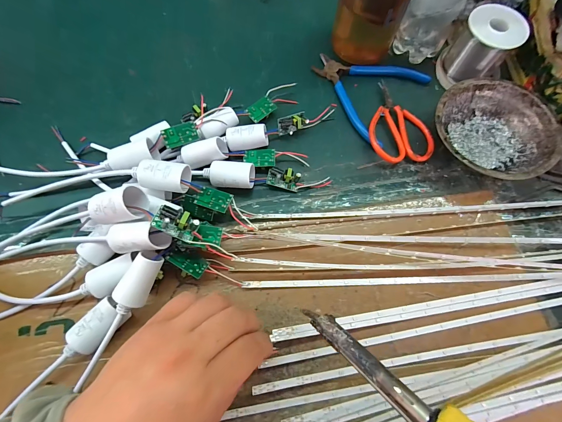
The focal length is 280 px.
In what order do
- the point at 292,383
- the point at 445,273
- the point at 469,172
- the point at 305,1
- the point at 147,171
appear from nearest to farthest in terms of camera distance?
the point at 292,383
the point at 147,171
the point at 445,273
the point at 469,172
the point at 305,1

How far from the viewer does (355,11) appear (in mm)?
354

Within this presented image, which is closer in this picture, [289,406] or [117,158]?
[289,406]

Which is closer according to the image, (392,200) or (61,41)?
(392,200)

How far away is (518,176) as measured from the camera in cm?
28.3

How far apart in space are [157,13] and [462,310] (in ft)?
1.753

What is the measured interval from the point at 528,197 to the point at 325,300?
0.259 meters

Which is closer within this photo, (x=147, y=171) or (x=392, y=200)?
(x=147, y=171)

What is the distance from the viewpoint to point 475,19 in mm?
324

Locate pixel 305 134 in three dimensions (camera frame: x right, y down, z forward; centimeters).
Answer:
(2.9, -9.3, 34.5)

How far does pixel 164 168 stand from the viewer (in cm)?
26.5

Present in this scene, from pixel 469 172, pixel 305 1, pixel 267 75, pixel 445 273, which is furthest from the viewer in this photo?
pixel 305 1

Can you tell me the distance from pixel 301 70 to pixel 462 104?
20.5cm

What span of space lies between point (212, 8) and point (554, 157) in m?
0.466

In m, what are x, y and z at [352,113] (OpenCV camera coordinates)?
(0.087, -0.118, 0.344)

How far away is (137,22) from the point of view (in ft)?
1.316

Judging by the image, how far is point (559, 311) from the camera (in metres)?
0.282

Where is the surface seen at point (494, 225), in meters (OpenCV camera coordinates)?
(0.230, 0.016, 0.305)

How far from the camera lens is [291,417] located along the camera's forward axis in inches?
9.57

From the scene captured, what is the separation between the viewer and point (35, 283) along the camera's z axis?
10.89 inches

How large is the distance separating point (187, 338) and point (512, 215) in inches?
13.78

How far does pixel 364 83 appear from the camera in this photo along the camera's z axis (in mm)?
368

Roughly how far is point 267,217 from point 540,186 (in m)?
0.314
